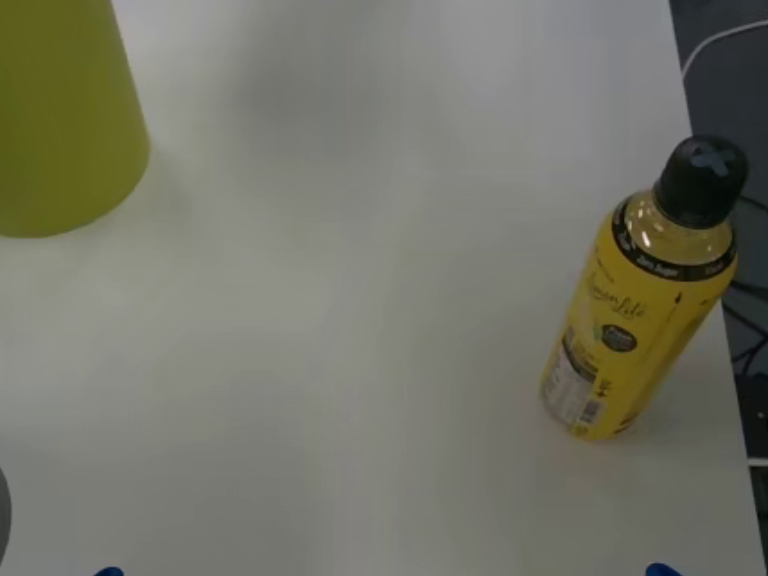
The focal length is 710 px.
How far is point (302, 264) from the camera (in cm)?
51.2
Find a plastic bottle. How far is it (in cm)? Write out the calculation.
Position in the image: (639, 327)
Edge pixels: (592, 245), (701, 324)
Size in pixels = sqrt((701 - 592)^2 + (324 - 245)^2) = 135 px
Physical size ≈ 6.3 cm
Depth = focal length * physical size / size in pixels = 710 * 6.3 / 135 = 33.1 cm
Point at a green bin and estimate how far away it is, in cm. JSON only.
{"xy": [36, 60], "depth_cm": 41.5}
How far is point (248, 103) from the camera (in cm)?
59.3
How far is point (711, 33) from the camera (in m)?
1.755
